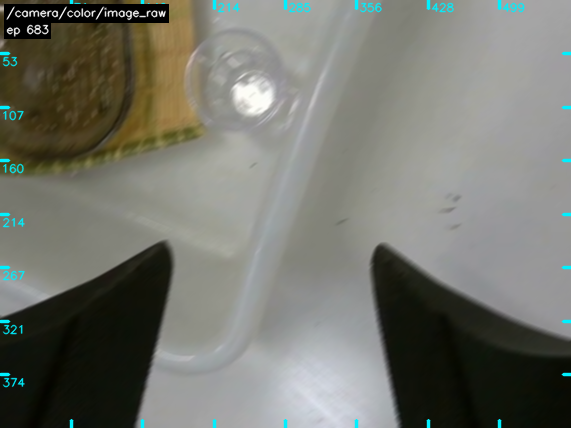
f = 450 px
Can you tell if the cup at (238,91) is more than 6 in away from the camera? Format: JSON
{"result": true}

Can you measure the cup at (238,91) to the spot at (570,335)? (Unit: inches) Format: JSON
{"result_in": 12.6}

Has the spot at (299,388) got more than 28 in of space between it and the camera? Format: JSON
{"result": false}

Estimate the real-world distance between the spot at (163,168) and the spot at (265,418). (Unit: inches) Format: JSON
{"result_in": 9.0}

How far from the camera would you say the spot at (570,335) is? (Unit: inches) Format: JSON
{"result_in": 13.5}

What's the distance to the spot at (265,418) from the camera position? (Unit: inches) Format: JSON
{"result_in": 15.2}

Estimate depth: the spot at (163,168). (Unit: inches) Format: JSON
{"result_in": 14.4}

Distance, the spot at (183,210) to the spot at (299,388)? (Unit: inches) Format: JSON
{"result_in": 7.0}

